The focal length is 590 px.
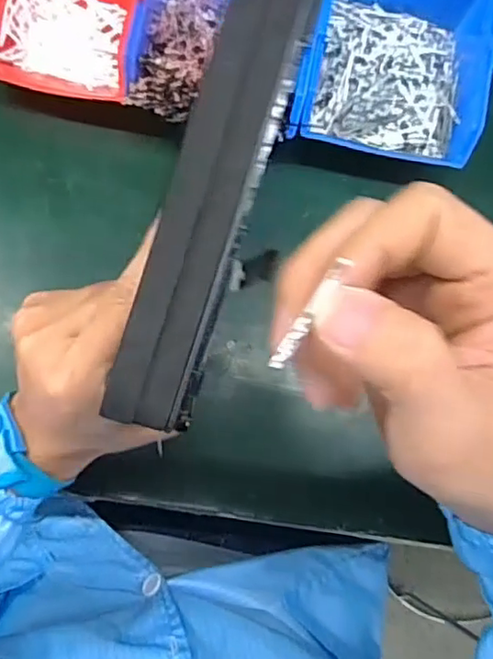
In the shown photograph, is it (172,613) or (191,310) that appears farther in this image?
(172,613)

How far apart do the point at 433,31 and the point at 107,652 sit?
520 mm

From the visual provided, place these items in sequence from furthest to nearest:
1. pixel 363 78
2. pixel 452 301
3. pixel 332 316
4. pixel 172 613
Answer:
pixel 363 78
pixel 172 613
pixel 452 301
pixel 332 316

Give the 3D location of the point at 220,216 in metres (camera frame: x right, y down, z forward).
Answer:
(-0.008, -0.034, 0.185)

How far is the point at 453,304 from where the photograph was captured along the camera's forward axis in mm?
191

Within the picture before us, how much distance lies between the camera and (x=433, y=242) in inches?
7.06

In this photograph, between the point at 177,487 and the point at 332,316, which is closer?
the point at 332,316

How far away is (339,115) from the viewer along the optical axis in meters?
0.46

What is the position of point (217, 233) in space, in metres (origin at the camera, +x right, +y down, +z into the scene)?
(-0.009, -0.029, 0.185)

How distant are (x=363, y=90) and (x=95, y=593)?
1.500 ft

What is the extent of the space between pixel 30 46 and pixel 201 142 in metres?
0.36

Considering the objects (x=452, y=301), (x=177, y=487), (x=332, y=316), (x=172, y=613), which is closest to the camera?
(x=332, y=316)

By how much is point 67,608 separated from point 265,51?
475 mm

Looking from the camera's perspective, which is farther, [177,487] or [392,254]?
[177,487]

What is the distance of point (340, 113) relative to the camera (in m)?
0.46

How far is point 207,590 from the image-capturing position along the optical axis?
0.48 m

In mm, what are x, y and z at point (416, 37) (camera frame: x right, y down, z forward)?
(131, -223, 484)

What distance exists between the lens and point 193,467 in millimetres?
547

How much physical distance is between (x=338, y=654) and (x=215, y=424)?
0.23 m

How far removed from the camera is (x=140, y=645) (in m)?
0.38

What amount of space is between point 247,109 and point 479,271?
0.09 meters

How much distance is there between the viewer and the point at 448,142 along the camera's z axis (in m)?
0.46

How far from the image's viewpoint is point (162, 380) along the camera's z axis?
0.18 meters
